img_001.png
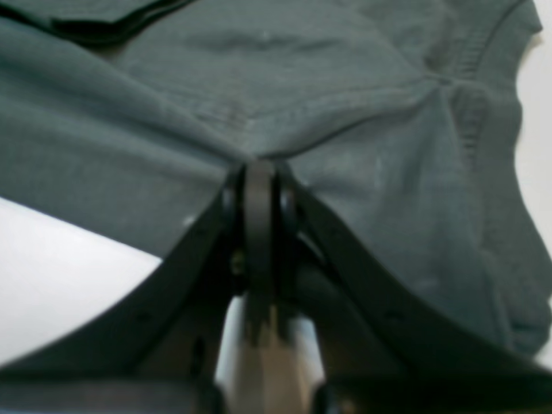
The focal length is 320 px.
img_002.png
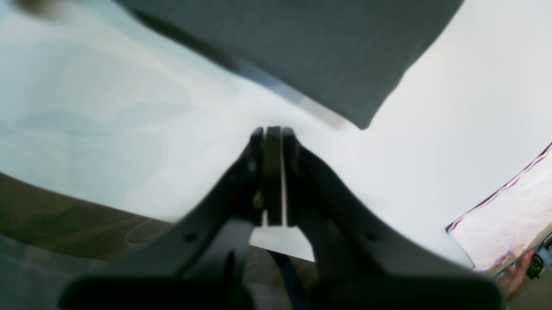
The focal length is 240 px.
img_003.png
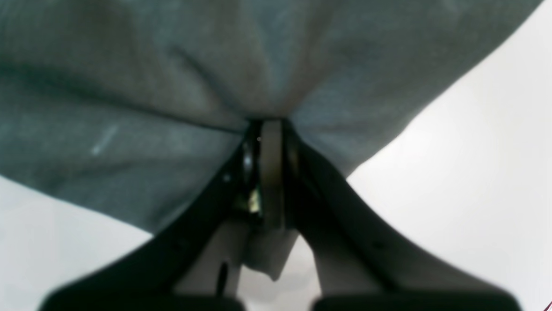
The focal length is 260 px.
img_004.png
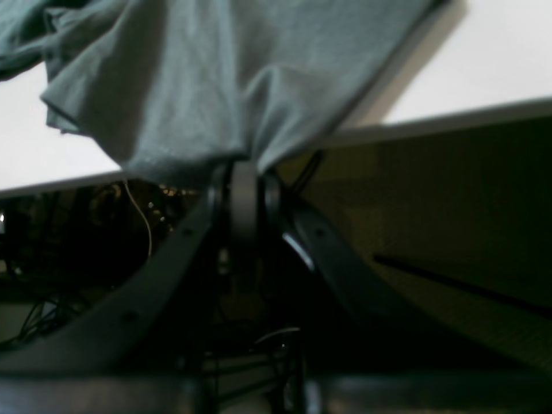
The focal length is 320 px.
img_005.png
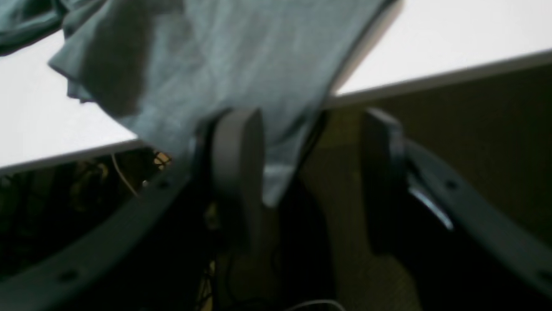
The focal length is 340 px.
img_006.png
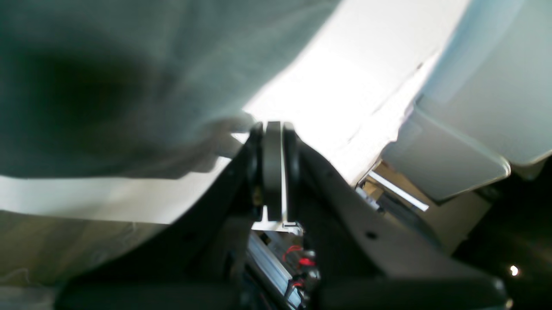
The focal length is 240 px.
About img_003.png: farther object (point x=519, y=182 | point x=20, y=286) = point x=519, y=182
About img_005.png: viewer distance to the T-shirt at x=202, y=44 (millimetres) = 168
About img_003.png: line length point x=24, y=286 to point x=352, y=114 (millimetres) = 182
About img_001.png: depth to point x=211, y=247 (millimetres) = 76
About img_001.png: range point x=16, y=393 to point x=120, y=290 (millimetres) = 97
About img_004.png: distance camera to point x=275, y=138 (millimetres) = 101
